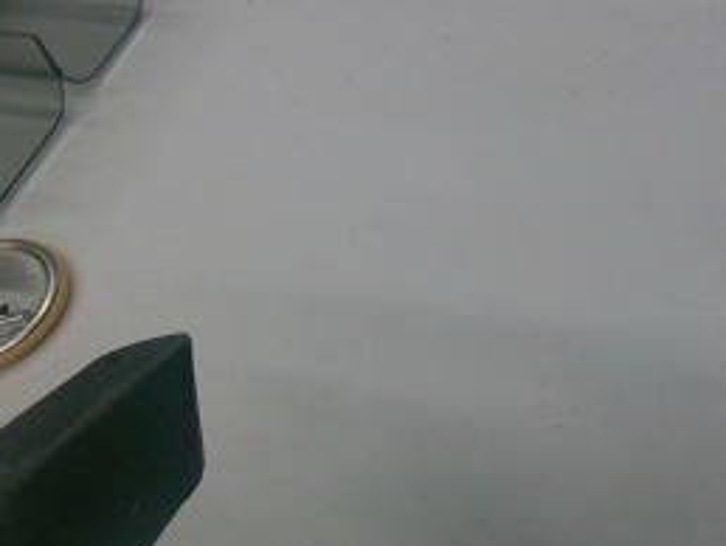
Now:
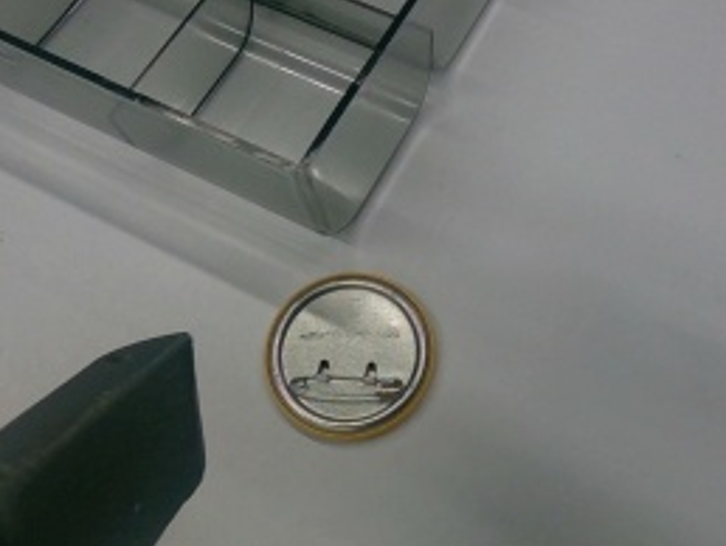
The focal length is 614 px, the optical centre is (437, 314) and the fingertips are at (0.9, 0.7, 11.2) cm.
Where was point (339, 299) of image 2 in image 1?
out of view
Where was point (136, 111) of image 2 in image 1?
out of view
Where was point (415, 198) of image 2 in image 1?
[66, 181]
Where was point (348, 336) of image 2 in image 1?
out of view
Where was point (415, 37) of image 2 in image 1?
[13, 43]
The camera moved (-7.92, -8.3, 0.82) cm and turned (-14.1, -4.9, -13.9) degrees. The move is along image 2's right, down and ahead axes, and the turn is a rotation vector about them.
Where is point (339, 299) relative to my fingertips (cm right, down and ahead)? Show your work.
Same point in image 1: out of view, so can't triangulate
Depth ≈ 16.5 cm
Right of the camera = (x - centre x) · depth / focal length = (339 - 437) · 16.5 / 614 = -2.6 cm
Down from the camera = (y - centre y) · depth / focal length = (299 - 314) · 16.5 / 614 = -0.4 cm
Offset = (right, down, depth) - fingertips = (-2.6, -0.4, 16.5) - (0.9, 0.7, 11.2) = (-3.5, -1.1, 5.3) cm
Between the fingers? no
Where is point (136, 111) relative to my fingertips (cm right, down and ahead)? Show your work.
Same point in image 1: out of view, so can't triangulate
Depth ≈ 13.7 cm
Right of the camera = (x - centre x) · depth / focal length = (136 - 437) · 13.7 / 614 = -6.7 cm
Down from the camera = (y - centre y) · depth / focal length = (111 - 314) · 13.7 / 614 = -4.5 cm
Offset = (right, down, depth) - fingertips = (-6.7, -4.5, 13.7) - (0.9, 0.7, 11.2) = (-7.6, -5.2, 2.5) cm
Between the fingers? no
